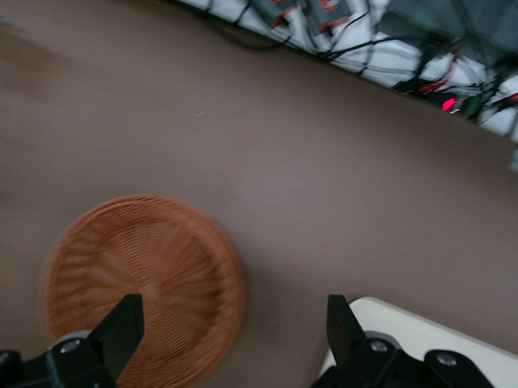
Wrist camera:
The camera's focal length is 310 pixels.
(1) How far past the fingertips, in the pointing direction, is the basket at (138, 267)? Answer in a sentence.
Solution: The axial distance from the jaws to the basket at (138, 267) is 0.323 m.
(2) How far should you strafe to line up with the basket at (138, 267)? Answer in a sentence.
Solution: The horizontal offset in the image from the tool tip to the basket at (138, 267) is 0.181 m left.
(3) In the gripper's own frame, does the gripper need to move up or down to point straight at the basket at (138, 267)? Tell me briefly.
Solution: It's down in the gripper's frame.
